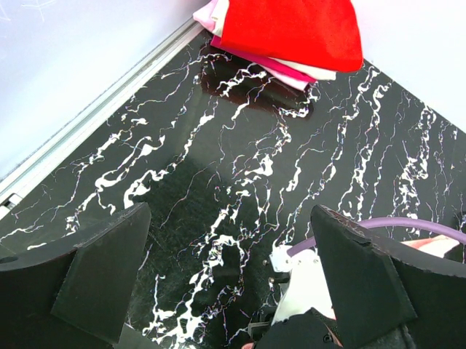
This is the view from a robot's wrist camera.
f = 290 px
> How far is it, along the gripper's heading, from the fingertips to the cloth at <314, 33> (meters)?
Approx. 0.410 m.
> How far to the side of the end effector does the cloth at <314, 33> lie (meters)?
0.135 m to the right.
